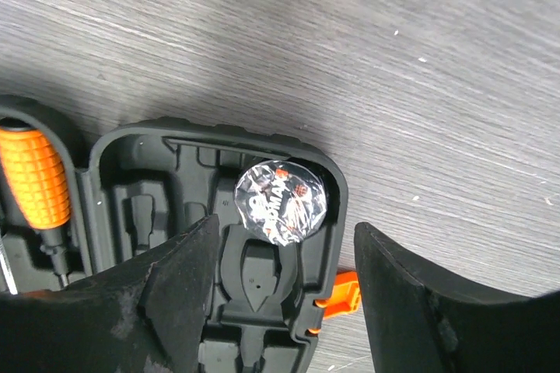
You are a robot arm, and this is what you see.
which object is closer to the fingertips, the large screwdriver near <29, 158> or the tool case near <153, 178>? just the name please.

the tool case

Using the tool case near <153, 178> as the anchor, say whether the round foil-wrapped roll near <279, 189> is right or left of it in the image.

right

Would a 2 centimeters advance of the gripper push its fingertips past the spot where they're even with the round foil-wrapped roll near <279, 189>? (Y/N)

N

